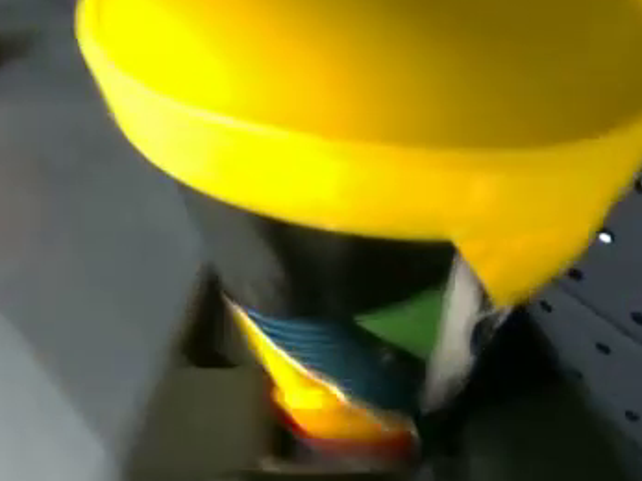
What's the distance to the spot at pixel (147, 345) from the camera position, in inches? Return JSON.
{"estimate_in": 10.1}
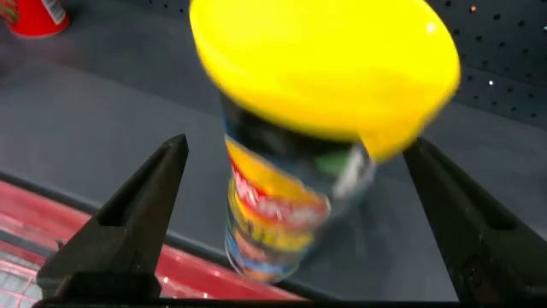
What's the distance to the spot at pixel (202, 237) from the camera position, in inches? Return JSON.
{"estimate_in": 9.2}
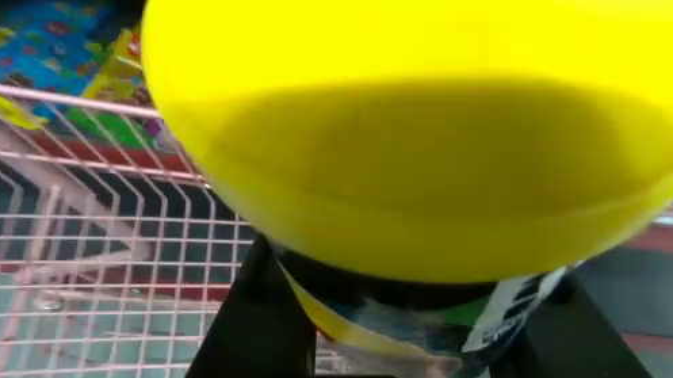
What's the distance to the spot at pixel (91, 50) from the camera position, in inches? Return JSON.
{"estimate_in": 24.3}
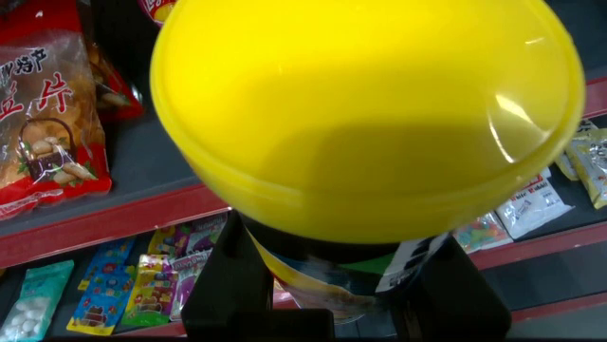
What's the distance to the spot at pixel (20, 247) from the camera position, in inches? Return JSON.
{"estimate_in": 14.3}
